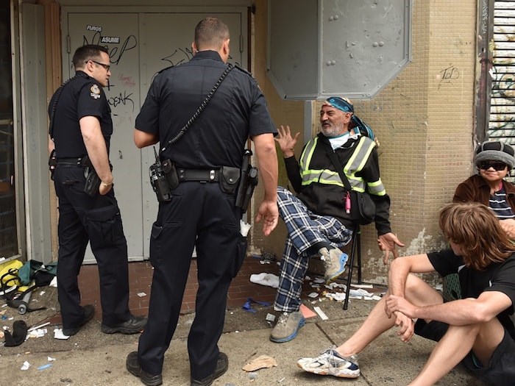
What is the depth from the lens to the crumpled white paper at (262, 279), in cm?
485.2
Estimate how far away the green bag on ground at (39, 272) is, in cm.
478.5
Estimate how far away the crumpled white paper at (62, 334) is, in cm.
384.0
